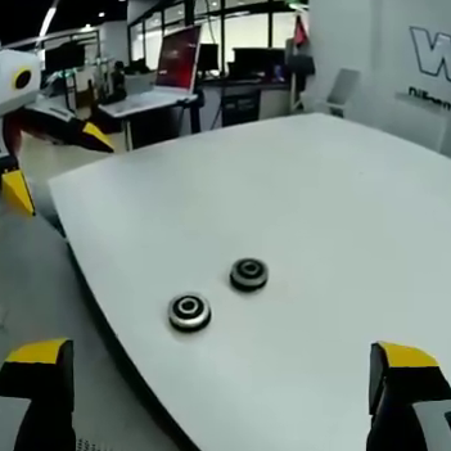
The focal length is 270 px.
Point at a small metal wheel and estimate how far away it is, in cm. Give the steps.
Position in the image: (189, 310)
Edge pixels: (168, 312), (210, 312)
Size in the image = 210 - 168 = 42 px
True size: about 4.0 cm
Distance = focal length * true size / size in the image = 270 * 4.0 / 42 = 25.7 cm
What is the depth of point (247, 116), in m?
2.251
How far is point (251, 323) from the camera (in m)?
0.259
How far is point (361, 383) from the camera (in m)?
0.190
